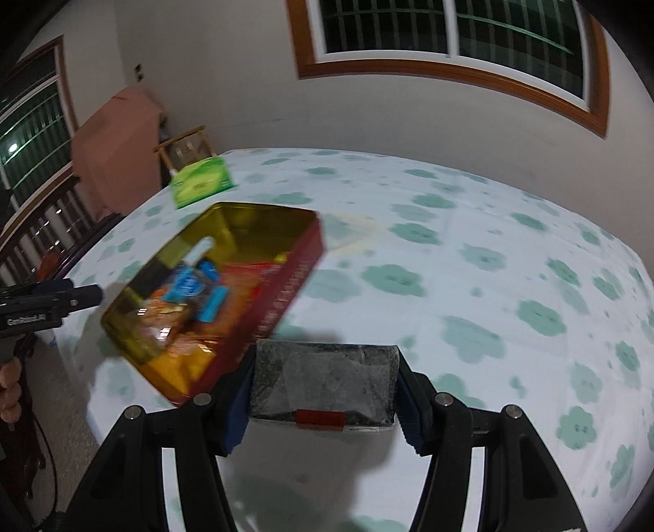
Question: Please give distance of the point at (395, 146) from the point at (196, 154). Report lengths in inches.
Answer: Approx. 52.0 in

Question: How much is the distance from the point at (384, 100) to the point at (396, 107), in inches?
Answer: Approx. 2.5 in

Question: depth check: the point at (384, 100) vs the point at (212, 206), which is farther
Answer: The point at (384, 100)

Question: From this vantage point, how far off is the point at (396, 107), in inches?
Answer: Approx. 35.0 in

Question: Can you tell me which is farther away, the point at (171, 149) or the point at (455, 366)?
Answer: The point at (171, 149)

